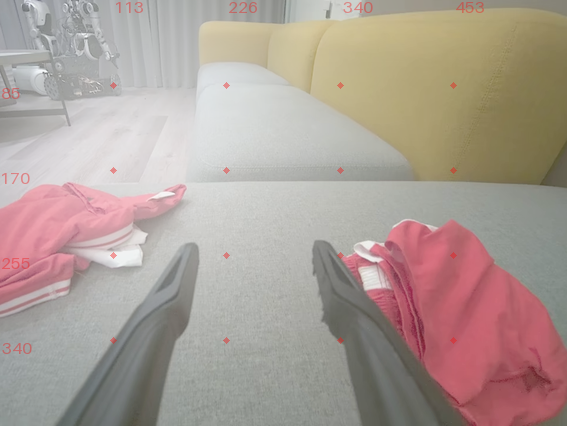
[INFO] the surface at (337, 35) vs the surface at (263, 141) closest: The surface at (263, 141).
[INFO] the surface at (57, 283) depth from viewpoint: 23.9 cm.
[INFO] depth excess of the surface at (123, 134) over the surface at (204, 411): 161.6 cm.
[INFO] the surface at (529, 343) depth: 21.4 cm.
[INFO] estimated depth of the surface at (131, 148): 159.4 cm.
